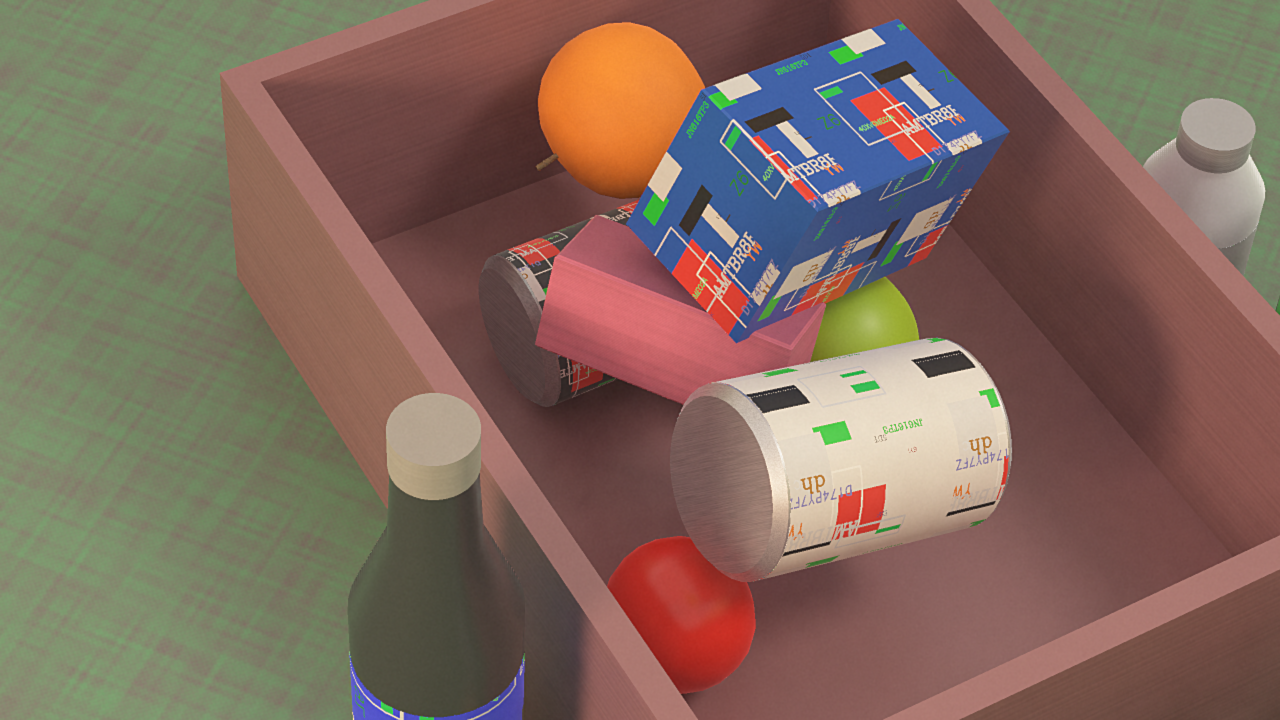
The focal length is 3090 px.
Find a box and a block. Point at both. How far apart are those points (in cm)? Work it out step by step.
Box: at (814, 177), depth: about 112.4 cm
Block: at (652, 320), depth: about 117.8 cm
Offset in the image plane: about 7.8 cm
Depth offset = 117.8 - 112.4 = 5.4 cm
Total distance = sqrt(offset in the image plane^2 + depth offset^2) = sqrt(7.8^2 + 5.4^2) = 9.5 cm
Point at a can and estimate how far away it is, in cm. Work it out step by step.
Position in the image: (839, 457)
Edge pixels: (674, 496), (1006, 414)
Apparent span = sqrt((1006 - 674)^2 + (496 - 414)^2) = 342 px
Physical span: about 12.7 cm
Depth = focal length * physical span / apparent span = 3090 * 12.7 / 342 = 114.7 cm
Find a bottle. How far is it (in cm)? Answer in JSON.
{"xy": [436, 583], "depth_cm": 100.6}
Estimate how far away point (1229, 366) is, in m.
1.19
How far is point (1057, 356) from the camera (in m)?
1.31
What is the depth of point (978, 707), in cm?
104.7
